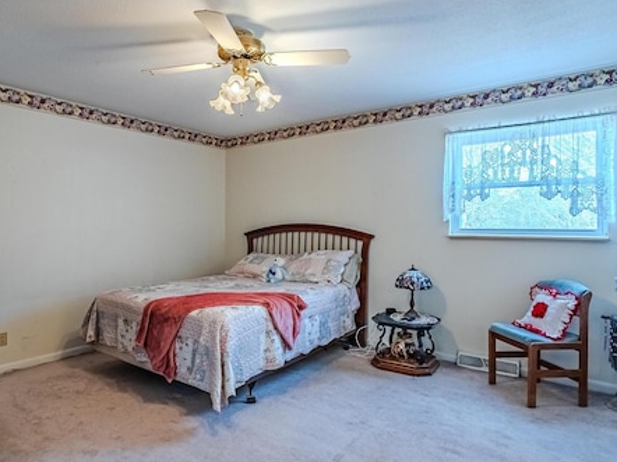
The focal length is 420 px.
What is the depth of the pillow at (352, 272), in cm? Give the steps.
Edges: (358, 254), (348, 284)
Real size ≈ 33.0 cm
Size in the image = √((358 − 348)² + (284 − 254)²) = 32 px
Depth = focal length × real size / size in the image = 420 × 33.0 / 32 = 433.1 cm
